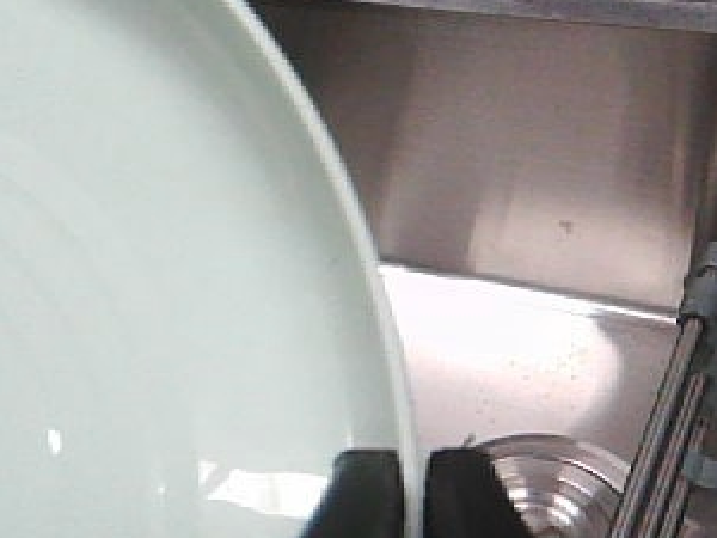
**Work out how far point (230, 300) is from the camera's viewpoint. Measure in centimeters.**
14.4 cm

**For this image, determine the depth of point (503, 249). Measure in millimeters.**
695 mm

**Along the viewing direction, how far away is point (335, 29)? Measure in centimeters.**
62.2 cm

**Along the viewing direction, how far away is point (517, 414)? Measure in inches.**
25.6 in

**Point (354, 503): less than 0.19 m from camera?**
yes

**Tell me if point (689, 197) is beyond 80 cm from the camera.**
no

